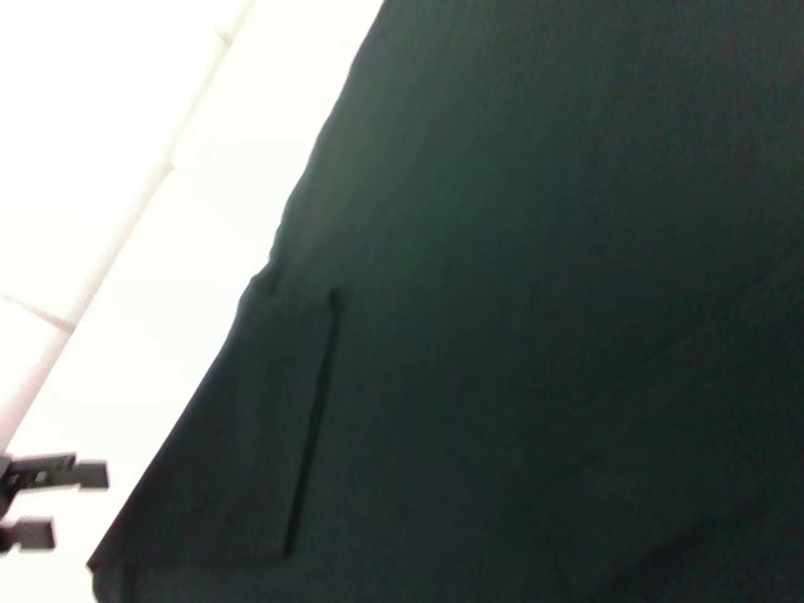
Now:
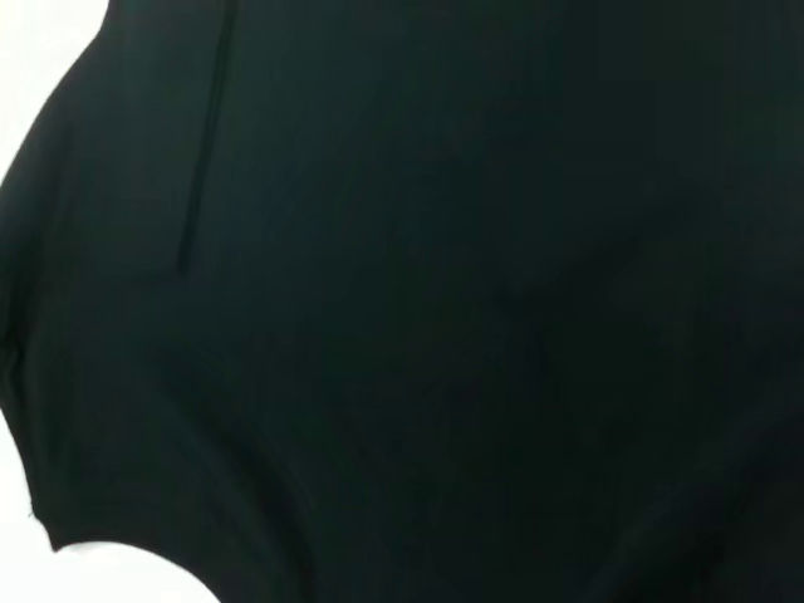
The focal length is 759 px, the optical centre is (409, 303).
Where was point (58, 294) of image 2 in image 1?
[175, 582]
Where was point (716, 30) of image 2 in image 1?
[733, 376]
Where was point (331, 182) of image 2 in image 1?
[417, 487]
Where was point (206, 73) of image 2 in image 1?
[312, 385]
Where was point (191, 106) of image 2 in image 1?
[299, 413]
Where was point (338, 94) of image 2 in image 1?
[422, 409]
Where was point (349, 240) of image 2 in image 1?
[434, 543]
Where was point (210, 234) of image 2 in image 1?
[311, 530]
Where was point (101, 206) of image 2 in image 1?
[217, 500]
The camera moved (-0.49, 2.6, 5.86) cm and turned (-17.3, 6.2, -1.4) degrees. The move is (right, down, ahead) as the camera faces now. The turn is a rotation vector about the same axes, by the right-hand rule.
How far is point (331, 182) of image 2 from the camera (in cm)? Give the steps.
Match in image 1: (417, 487)
Lens distortion: small
With the camera's turn undone = (417, 487) rotated by (17.3, -6.2, 1.4) degrees = (333, 254)
Shift in y = 254 - 182 = 72 px
Pixels from centre = 254 - 303 = -49 px
Depth = (focal length * move down - pixels from centre * move ahead) / shift = (759 * 2.6 - (-49) * 5.86) / 72 = (1973.4 - (-287.14)) / 72 = 2260.54 / 72 = 31.4 cm
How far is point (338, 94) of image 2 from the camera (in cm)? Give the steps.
Match in image 1: (422, 409)
Lens distortion: small
With the camera's turn undone = (422, 409) rotated by (17.3, -6.2, 1.4) degrees = (339, 177)
Shift in y = 177 - 94 = 83 px
Pixels from centre = 177 - 303 = -126 px
Depth = (focal length * move down - pixels from centre * move ahead) / shift = (759 * 2.6 - (-126) * 5.86) / 83 = (1973.4 - (-738.36)) / 83 = 2711.76 / 83 = 32.7 cm
